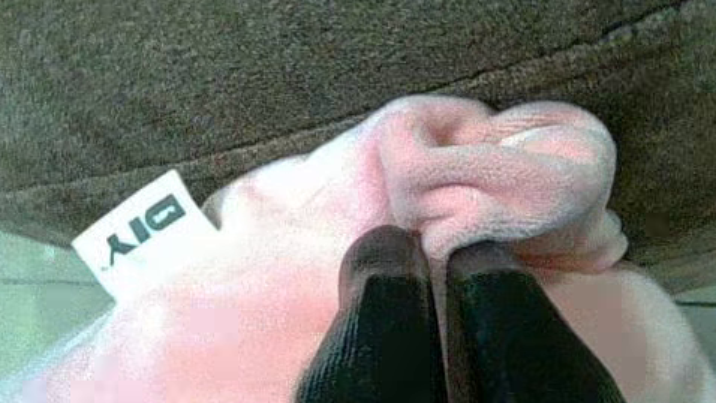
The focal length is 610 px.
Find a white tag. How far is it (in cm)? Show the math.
Pixel: (158, 231)
Edges: (96, 276), (194, 204)
Size in the image = √((194 - 96)² + (276 - 204)²) = 122 px
True size ≈ 2.6 cm
Depth = focal length · true size / size in the image = 610 · 2.6 / 122 = 13.0 cm
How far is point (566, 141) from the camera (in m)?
0.096
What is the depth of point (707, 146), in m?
0.117
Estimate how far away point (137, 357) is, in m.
0.115
